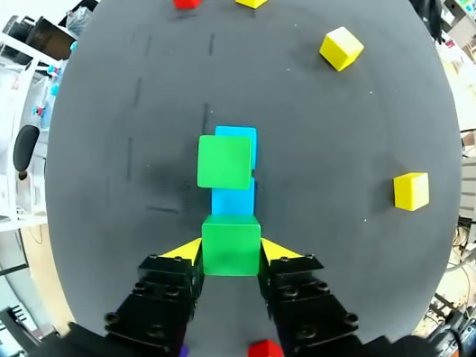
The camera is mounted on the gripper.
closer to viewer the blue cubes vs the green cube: The green cube
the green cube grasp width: 3.0 centimeters
